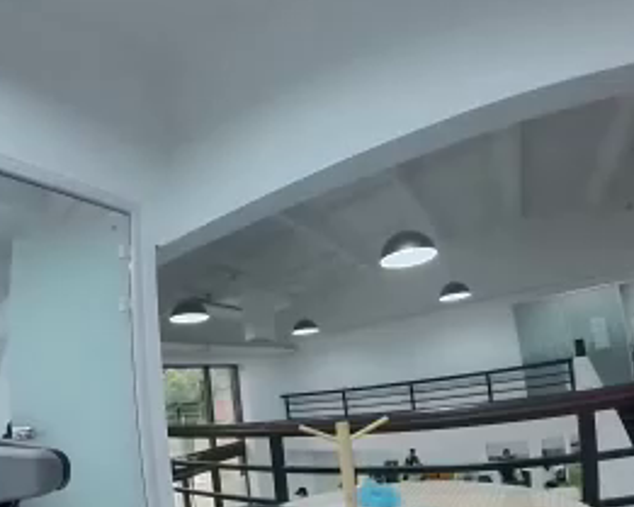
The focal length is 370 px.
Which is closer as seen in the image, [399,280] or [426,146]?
[426,146]

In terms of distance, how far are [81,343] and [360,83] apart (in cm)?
208.4

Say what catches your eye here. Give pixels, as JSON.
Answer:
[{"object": "tree", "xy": [343, 459]}]

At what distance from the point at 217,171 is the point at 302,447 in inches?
260.08

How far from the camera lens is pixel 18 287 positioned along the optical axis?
5.673 feet

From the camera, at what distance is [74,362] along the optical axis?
1.783 metres

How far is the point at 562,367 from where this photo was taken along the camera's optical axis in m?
5.753

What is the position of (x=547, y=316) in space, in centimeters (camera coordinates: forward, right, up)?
(610.6, 415.8, -97.2)

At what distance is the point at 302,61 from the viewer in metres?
2.047

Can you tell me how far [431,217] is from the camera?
583.3 centimetres

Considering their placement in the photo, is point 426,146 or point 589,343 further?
point 589,343

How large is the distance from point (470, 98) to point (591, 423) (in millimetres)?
1351

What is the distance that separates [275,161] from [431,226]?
465.9cm

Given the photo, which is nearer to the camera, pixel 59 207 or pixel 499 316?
pixel 59 207

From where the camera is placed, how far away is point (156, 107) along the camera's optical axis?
2.573 metres

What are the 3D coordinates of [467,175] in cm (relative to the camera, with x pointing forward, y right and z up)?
(488.8, 199.7, 106.7)

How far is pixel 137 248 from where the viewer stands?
2.092 meters

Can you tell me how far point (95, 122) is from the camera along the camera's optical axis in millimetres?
2042
